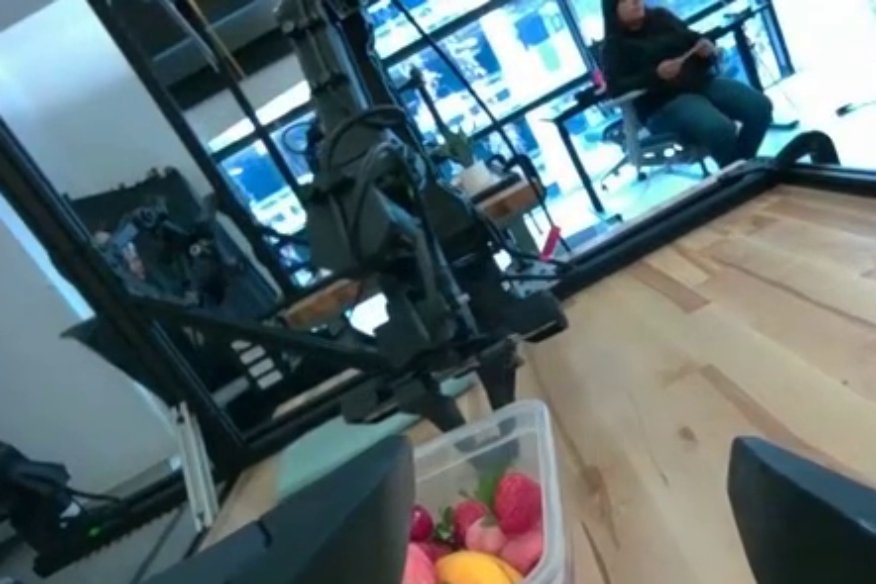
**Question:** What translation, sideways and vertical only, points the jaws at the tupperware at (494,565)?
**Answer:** 27 millimetres left and 154 millimetres down

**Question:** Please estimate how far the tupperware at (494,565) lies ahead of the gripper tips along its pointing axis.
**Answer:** 167 millimetres

